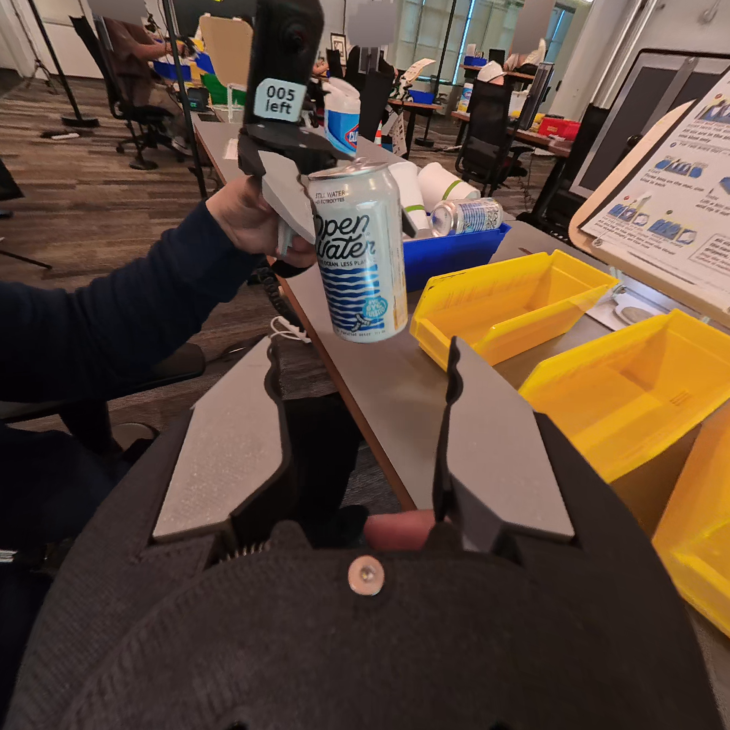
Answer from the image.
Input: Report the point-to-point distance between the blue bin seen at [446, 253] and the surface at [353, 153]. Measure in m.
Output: 0.479 m
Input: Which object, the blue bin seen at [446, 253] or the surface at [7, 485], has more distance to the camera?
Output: the blue bin seen at [446, 253]
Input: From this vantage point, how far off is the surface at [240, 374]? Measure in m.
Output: 0.103 m
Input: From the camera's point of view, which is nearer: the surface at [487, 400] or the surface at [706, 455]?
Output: the surface at [487, 400]
